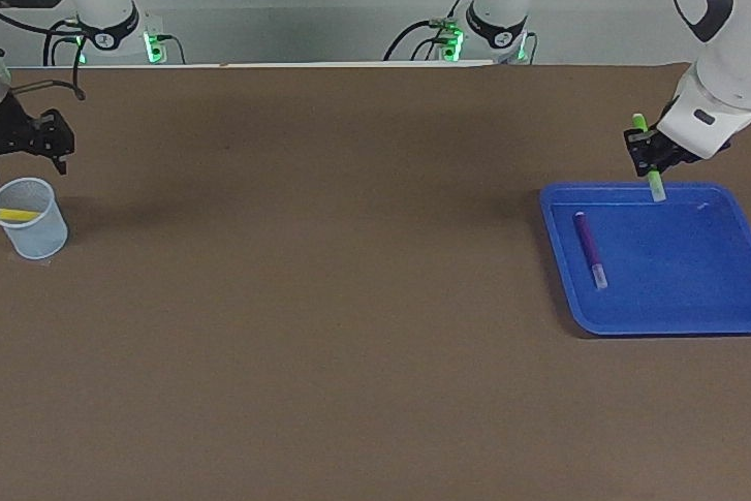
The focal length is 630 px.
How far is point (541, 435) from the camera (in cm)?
84.8
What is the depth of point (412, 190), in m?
1.078
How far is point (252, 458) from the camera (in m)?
0.827
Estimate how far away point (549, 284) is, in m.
0.971
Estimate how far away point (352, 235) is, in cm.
102.5
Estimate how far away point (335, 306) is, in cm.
95.2
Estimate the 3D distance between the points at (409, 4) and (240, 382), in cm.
138.4
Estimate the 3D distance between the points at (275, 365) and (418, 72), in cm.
64.5
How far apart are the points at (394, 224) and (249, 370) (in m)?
0.331
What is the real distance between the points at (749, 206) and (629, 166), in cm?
19.5
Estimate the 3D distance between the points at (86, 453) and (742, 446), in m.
0.868
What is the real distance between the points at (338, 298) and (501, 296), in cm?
24.9
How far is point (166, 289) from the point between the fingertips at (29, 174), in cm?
26.5
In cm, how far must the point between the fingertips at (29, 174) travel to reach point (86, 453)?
37.3
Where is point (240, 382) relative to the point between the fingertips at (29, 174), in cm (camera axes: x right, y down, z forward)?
27.0, 29.0, 5.4
